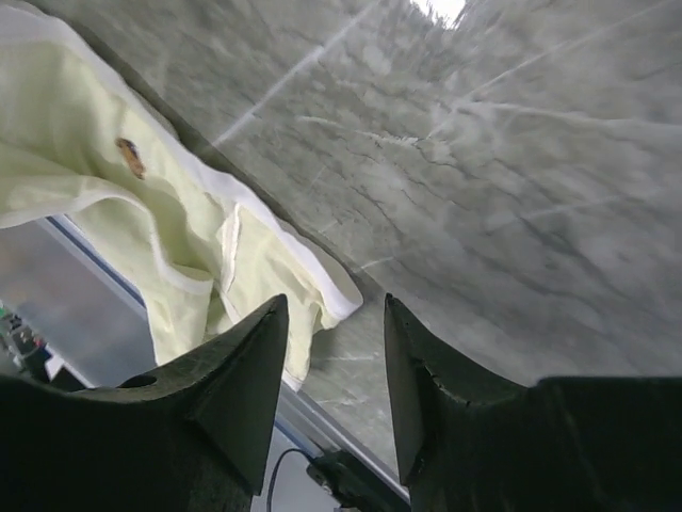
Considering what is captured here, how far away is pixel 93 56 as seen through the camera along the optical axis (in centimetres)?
18.3

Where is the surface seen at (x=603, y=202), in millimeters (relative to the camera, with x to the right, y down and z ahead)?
(69, -14, 113)

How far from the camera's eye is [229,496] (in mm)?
84

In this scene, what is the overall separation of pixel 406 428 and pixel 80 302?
1.480ft

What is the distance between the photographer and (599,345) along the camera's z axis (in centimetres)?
13.9

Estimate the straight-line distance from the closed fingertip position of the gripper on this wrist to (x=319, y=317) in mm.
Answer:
53

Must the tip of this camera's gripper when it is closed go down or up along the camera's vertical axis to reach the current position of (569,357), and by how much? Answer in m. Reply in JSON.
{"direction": "down", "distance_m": 0.019}

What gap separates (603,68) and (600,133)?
16 mm

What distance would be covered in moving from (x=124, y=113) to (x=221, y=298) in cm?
10.9

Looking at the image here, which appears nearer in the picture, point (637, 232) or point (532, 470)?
point (532, 470)

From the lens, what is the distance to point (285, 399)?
0.301 meters

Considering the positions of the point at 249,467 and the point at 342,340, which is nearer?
the point at 249,467

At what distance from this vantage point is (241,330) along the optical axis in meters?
0.110

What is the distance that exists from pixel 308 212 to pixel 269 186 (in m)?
0.021

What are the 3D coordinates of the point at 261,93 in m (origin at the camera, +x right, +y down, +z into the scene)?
(-0.032, -0.059, 0.153)

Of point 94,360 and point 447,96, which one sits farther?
point 94,360

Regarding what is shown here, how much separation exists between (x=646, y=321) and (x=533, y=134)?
0.068 m

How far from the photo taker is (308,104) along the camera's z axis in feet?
0.477

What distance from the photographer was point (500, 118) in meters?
0.115

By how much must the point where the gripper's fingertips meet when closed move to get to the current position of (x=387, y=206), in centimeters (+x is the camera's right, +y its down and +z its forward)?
(1.9, -3.6, 0.3)

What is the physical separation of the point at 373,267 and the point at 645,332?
96mm

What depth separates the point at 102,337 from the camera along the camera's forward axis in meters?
0.468

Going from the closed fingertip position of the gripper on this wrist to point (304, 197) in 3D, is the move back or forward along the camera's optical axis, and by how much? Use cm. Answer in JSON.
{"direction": "forward", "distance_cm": 2.3}

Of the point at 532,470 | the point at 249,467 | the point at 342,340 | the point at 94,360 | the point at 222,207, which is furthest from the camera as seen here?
the point at 94,360

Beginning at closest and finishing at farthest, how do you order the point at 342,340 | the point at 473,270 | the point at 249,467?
the point at 249,467 < the point at 473,270 < the point at 342,340

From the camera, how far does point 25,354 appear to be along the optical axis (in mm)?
806

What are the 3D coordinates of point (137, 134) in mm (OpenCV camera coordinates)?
(-104, -58, 204)
